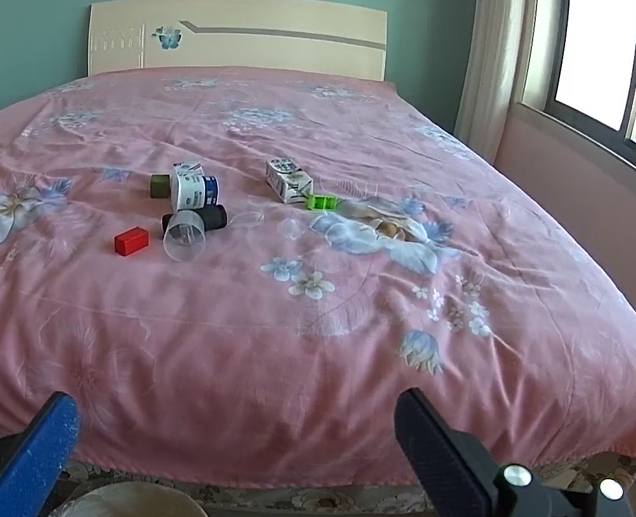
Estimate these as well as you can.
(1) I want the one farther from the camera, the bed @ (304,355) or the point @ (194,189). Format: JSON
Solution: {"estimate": "point @ (194,189)"}
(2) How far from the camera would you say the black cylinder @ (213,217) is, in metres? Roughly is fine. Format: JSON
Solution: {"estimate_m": 0.50}
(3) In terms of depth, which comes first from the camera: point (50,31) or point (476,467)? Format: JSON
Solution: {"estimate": "point (476,467)"}
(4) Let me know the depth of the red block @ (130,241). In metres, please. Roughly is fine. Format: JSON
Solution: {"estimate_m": 0.43}
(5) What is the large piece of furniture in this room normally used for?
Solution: sleeping on
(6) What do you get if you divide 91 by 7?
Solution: 13
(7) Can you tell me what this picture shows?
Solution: A bed with a pink flowered cover has a handful of small objects on it, including a red block and a clear cup, with a window to the right and gripper parts in the foreground.
